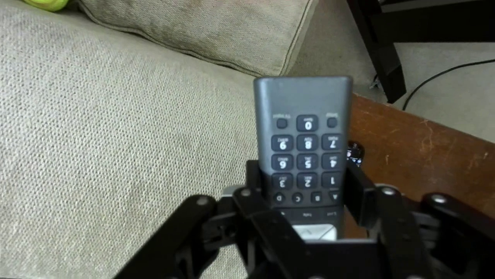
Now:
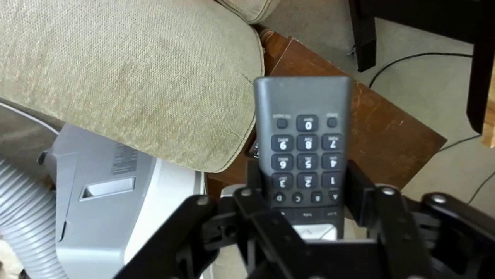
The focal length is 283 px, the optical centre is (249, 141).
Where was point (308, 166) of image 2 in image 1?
moved
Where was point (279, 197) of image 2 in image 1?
moved
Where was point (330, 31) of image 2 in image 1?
[346, 69]
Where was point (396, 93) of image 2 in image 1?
[432, 116]
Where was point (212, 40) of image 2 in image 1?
[245, 117]
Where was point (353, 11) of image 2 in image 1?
[368, 43]
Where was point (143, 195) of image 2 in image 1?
out of view
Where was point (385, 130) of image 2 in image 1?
[468, 169]
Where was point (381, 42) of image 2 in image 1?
[402, 67]
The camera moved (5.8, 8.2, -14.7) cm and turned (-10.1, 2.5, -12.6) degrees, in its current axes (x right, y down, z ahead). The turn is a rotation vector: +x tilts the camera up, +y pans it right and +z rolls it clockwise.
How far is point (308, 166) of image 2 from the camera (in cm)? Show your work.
Match in image 1: it moved, so can't triangulate
Depth ≈ 14.6 cm
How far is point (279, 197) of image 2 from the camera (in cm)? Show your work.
Match in image 1: it moved, so can't triangulate
Depth ≈ 15.1 cm
